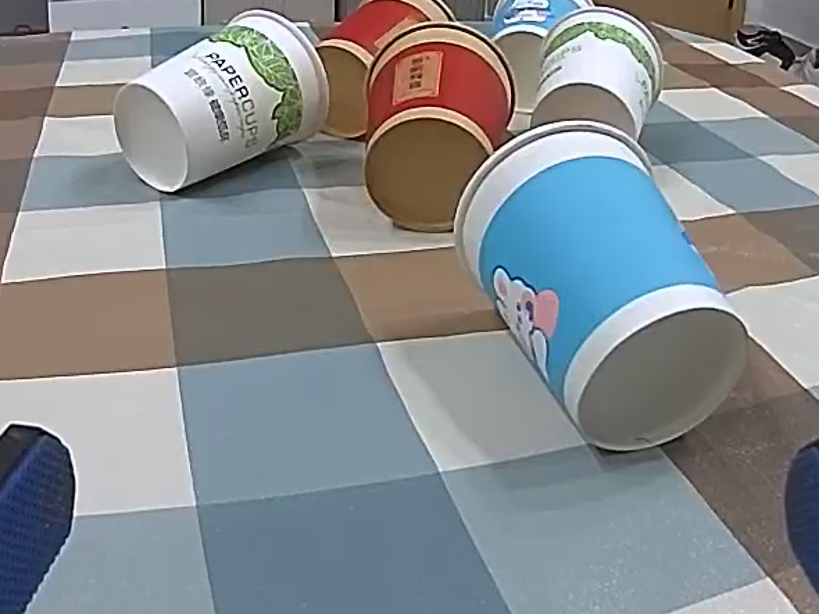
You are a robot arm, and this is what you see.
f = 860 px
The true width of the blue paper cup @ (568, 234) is 5.6 cm.
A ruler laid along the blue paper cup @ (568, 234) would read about 10.3 cm.
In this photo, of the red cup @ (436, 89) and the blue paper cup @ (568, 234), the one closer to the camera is the blue paper cup.
